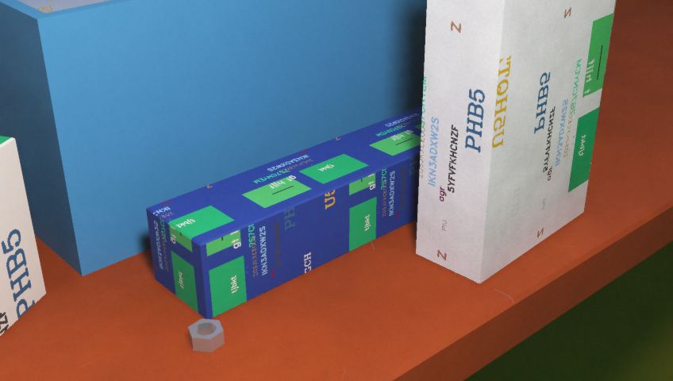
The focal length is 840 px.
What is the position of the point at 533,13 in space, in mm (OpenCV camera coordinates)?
(79, -70, 334)

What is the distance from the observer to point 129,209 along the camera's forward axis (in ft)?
1.275

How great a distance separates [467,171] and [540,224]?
65 millimetres

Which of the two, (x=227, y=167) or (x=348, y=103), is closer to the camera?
(x=227, y=167)

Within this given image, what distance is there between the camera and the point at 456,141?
14.01 inches

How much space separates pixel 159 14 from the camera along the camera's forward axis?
364 mm

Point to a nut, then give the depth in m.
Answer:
(205, 335), 0.333 m

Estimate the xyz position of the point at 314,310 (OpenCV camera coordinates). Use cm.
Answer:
(-0.9, 5.2, 35.9)

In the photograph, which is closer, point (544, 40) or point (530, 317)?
point (544, 40)

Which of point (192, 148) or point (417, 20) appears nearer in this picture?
point (192, 148)

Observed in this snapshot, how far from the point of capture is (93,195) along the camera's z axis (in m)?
0.373

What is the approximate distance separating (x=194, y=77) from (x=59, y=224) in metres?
0.092

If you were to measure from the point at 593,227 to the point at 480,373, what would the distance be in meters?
0.923

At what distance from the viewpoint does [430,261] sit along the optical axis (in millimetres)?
393

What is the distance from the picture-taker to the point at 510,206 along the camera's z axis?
372mm

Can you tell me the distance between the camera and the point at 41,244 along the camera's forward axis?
0.409 m

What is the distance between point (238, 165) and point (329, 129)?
0.062 metres

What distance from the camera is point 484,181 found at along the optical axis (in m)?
0.353
